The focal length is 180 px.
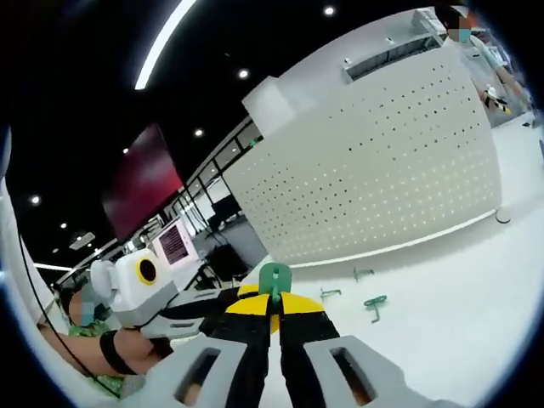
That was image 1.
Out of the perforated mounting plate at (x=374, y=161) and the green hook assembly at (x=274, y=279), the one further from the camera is the perforated mounting plate.
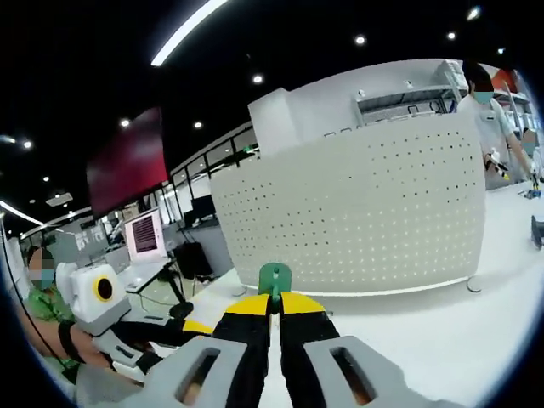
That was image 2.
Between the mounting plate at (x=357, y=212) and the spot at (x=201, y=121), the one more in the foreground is the mounting plate at (x=357, y=212).
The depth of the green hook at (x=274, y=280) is 13 cm.
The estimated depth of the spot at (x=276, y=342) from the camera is 30 cm.
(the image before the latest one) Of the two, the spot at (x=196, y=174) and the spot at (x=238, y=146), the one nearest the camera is the spot at (x=238, y=146).
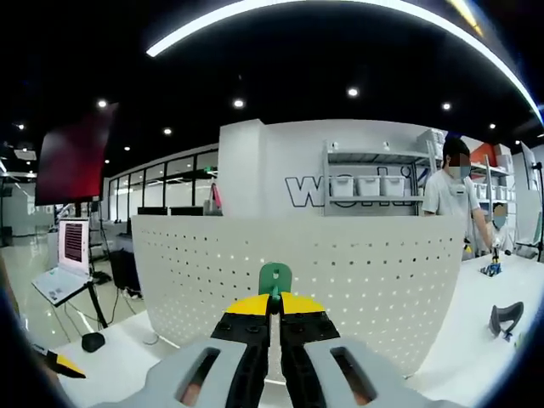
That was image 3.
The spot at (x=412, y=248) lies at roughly 20 cm from the camera.
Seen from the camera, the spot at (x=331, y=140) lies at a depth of 255 cm.
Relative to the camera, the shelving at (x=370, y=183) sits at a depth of 189 cm.
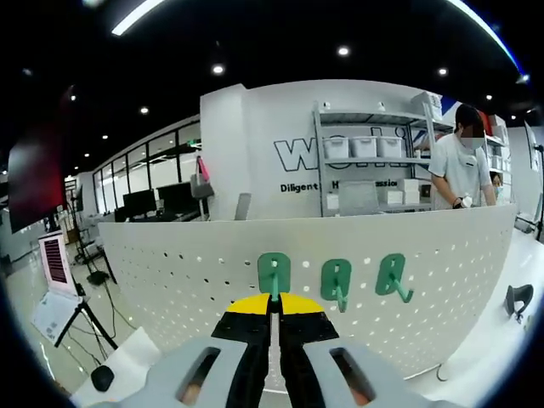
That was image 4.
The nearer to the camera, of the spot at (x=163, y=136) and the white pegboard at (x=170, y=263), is the white pegboard at (x=170, y=263).
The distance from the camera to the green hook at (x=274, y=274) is 15 cm.
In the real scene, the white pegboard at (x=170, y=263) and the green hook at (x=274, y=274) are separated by 12 cm, point to point.
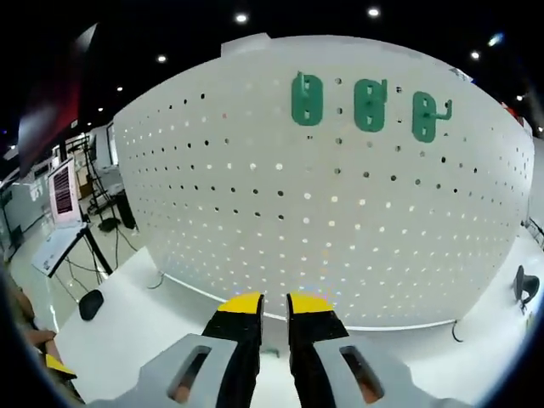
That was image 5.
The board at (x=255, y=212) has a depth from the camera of 19 cm.
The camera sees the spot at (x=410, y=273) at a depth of 16 cm.
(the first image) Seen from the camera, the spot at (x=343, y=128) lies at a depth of 31 cm.
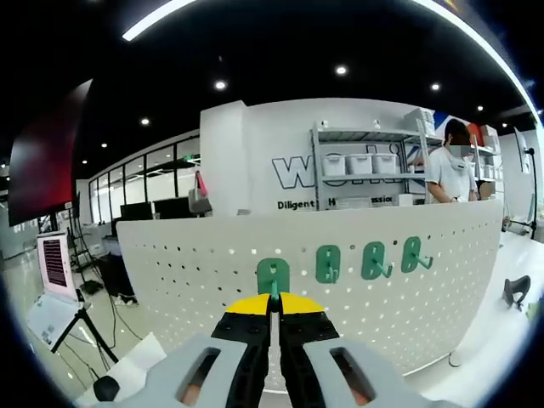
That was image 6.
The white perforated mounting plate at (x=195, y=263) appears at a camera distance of 20 cm.
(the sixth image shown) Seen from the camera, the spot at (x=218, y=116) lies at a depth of 238 cm.
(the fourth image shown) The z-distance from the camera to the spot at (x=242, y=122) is 224 cm.
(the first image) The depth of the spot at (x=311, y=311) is 8 cm.
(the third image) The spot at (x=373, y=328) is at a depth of 21 cm.
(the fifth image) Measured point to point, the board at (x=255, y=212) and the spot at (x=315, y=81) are 14 cm apart.
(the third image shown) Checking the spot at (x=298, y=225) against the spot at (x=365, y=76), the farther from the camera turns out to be the spot at (x=365, y=76).
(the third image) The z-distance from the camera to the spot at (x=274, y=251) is 26 cm.
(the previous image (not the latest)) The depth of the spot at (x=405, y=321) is 20 cm.
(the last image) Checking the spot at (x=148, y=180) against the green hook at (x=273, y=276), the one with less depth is the green hook at (x=273, y=276).
